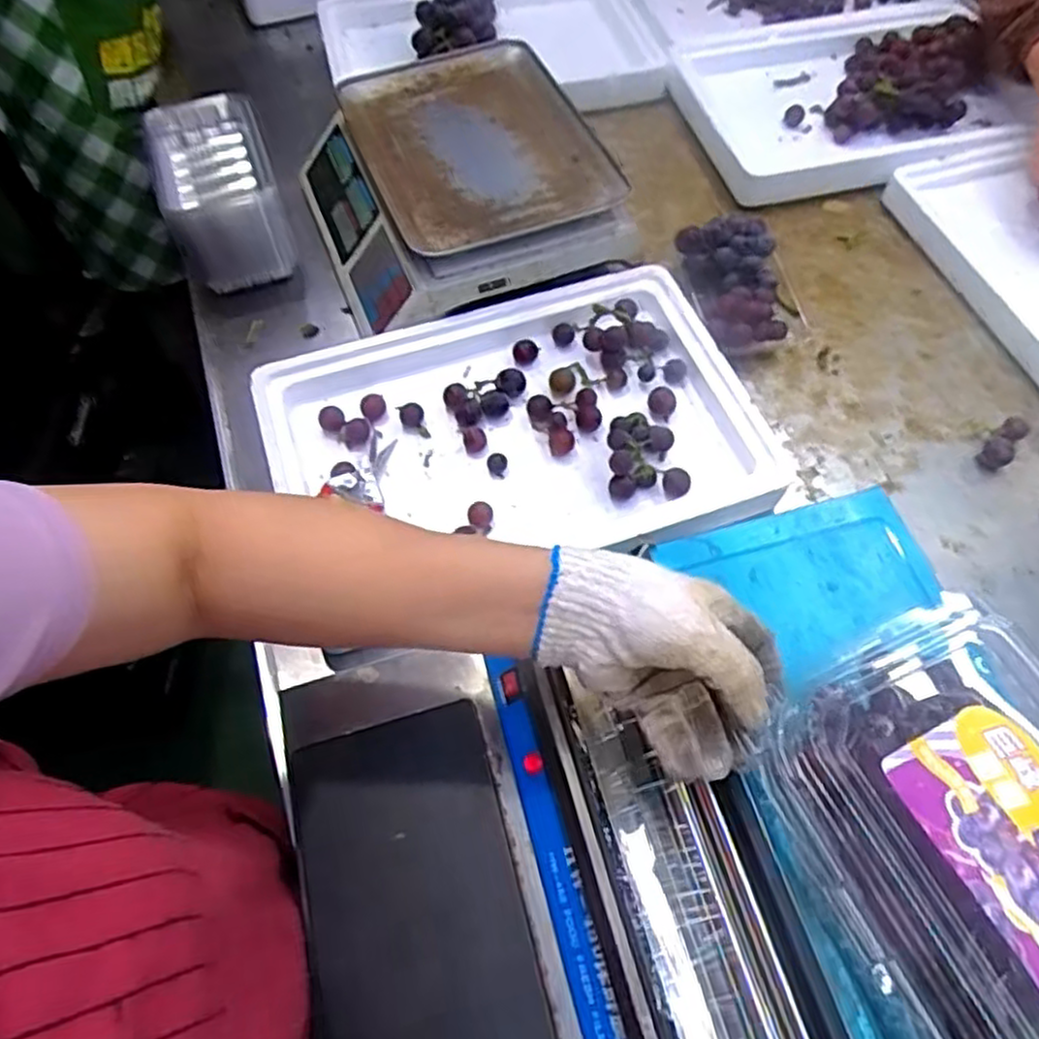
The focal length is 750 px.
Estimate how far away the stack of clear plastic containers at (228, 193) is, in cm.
84.7
